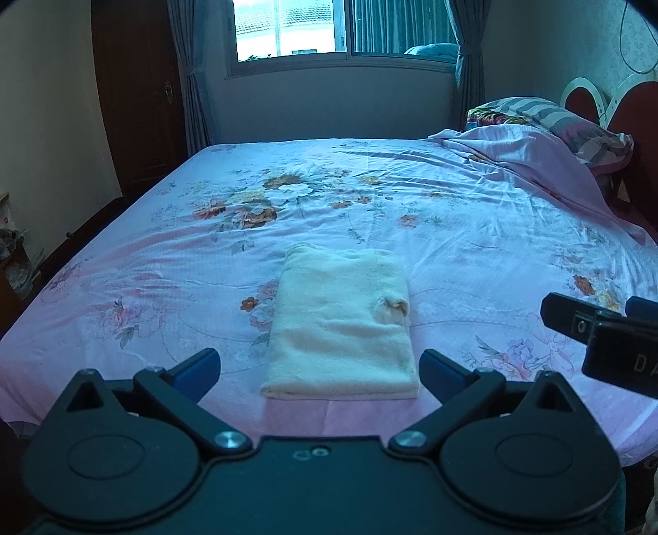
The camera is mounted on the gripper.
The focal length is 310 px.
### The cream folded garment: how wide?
approx. 182 millimeters

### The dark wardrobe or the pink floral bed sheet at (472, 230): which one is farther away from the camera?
the dark wardrobe

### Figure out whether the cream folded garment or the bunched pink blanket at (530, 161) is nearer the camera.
the cream folded garment

